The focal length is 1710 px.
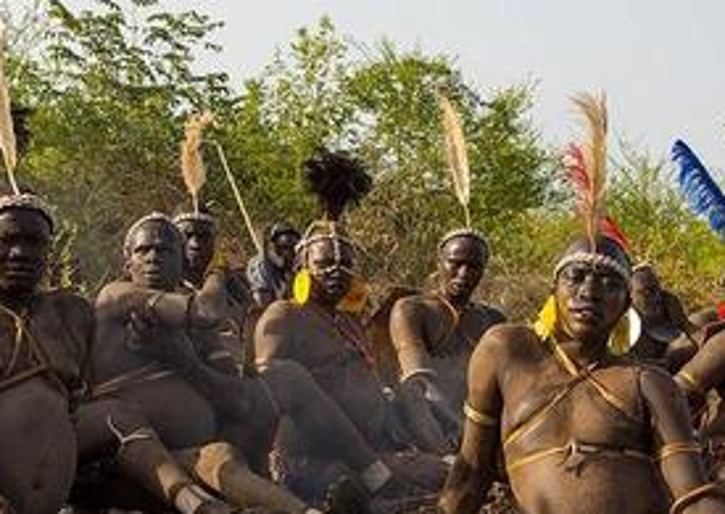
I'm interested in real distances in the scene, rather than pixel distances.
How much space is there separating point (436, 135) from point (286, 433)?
9400 mm

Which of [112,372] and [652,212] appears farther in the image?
[652,212]

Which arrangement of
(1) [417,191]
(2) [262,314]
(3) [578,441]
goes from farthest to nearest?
1. (1) [417,191]
2. (2) [262,314]
3. (3) [578,441]

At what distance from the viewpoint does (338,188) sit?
1088 centimetres

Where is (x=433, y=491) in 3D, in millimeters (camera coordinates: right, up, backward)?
(347, -1143, -8322)

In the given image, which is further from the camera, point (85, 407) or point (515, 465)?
point (85, 407)

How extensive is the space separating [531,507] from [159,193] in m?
12.2

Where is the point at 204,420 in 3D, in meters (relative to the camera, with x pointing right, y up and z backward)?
(-0.73, -0.76, -7.96)

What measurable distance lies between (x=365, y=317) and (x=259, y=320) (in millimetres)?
731

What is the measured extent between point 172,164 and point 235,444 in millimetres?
9574

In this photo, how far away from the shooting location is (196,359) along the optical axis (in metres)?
8.07

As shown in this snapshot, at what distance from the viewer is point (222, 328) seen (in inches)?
328

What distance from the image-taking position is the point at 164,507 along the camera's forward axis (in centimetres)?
728

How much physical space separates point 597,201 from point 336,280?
3420 millimetres

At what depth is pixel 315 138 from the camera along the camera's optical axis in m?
18.3

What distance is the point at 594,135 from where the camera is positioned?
6.25 metres

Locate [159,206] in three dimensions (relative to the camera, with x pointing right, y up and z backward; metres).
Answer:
(-2.05, 0.50, -17.31)

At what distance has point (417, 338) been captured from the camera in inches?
379

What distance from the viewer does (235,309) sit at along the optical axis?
32.4ft

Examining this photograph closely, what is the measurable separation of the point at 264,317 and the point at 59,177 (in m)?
8.27

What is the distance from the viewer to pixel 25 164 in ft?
56.4

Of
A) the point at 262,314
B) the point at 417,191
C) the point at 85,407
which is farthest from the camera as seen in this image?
the point at 417,191

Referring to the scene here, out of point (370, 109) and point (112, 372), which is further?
point (370, 109)
